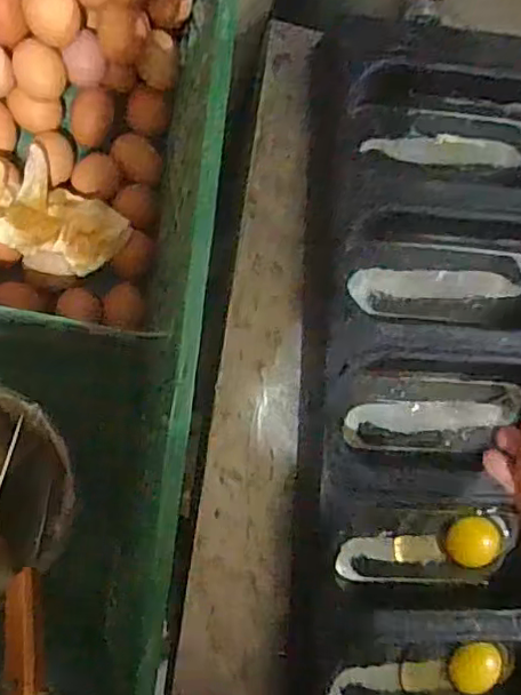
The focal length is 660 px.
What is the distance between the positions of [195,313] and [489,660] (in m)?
0.33

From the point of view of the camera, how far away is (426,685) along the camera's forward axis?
479mm

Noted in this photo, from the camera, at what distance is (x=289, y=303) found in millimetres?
490

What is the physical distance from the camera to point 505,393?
1.738 ft

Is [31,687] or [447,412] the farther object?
[447,412]

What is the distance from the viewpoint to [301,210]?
50.2 centimetres

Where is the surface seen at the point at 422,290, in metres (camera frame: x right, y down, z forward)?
(0.112, -0.036, 0.512)

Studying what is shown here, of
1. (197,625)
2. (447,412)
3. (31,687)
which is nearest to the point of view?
(31,687)

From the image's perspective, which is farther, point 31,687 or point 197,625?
point 197,625

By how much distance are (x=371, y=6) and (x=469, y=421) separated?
14.48 inches

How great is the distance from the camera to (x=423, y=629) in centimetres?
48.5

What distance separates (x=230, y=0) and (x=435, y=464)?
0.36 m

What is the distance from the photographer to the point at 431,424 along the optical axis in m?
0.50

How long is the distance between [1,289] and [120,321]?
108 millimetres

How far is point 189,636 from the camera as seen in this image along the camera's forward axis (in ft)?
1.45

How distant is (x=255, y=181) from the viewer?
1.606 ft

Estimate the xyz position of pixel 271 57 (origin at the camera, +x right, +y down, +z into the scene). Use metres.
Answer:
(0.003, -0.197, 0.501)

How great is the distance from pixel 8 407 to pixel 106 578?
0.21 m

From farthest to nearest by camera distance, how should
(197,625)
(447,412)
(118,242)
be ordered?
(118,242)
(447,412)
(197,625)

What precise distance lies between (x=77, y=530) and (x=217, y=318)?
273 mm

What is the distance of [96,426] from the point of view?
619mm

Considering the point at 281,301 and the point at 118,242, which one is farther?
the point at 118,242

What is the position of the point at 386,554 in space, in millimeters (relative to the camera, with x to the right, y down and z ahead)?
(89, 152, 481)
